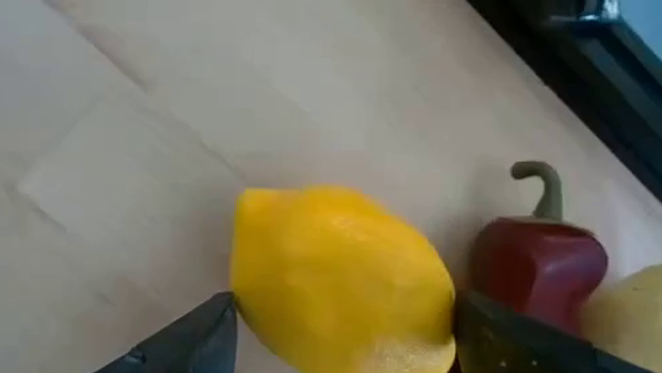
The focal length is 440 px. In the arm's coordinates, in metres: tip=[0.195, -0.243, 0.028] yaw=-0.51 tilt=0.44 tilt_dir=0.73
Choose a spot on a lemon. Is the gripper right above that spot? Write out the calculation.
Lemon: pixel (342, 292)
Spot straight below the gripper: (341, 316)
Error right in the image ≈ -0.003 m
Error up in the image ≈ 0.006 m
Image right, in the arm's axes = (cos(yaw), sin(yaw)) = (cos(-0.51), sin(-0.51)) = (0.873, -0.488)
Image up, in the arm's axes = (-sin(yaw), cos(yaw)) = (0.488, 0.873)
Move = error right × image right + error up × image up = -0.003 × (0.873, -0.488) + 0.006 × (0.488, 0.873) = (0.000, 0.007) m
New position = tip + move = (0.195, -0.243) + (0.000, 0.007) = (0.195, -0.236) m
Length of the move = √(0.000² + 0.007²) = 0.007 m
Lined up (within 0.02 m)? 0.007 < 0.02, so yes
